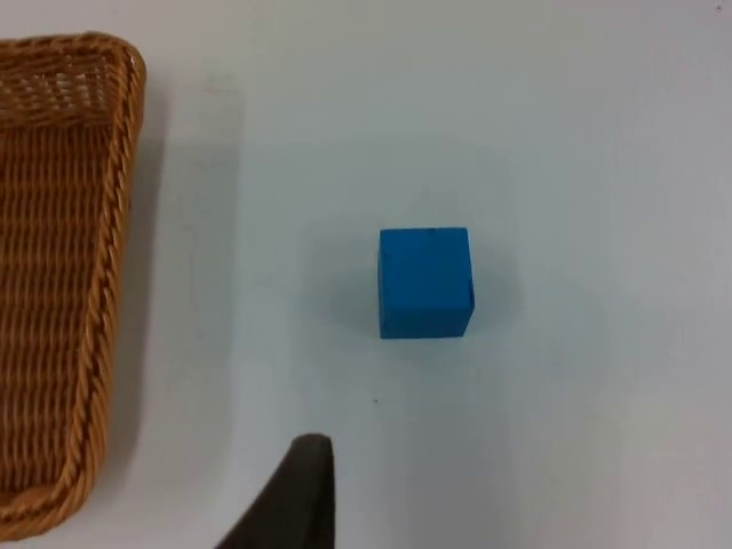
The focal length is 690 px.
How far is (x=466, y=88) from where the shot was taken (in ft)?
1.65

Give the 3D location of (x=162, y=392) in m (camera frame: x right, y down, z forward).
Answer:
(-0.116, 0.057, 0.402)

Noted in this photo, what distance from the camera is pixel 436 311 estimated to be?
0.37 metres

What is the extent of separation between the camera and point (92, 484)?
321 mm

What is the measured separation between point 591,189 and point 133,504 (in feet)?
1.12

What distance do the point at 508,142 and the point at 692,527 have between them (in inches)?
10.42

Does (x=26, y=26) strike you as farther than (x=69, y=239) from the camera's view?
Yes

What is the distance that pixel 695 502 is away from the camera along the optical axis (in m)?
0.38

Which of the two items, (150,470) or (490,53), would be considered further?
(490,53)

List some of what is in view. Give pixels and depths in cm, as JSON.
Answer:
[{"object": "blue cube", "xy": [424, 283], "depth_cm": 37.6}]

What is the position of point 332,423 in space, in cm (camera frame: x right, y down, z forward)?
(-1.8, 7.4, 39.5)

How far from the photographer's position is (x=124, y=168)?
39.4cm

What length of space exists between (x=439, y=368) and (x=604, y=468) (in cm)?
10.4

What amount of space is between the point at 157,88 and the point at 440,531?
35.5 centimetres

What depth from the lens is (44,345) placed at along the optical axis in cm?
40.0

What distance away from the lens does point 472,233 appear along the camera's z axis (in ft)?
1.48

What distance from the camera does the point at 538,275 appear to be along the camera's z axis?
1.435 ft

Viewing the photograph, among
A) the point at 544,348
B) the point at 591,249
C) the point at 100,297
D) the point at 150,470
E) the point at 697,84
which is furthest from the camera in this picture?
the point at 697,84
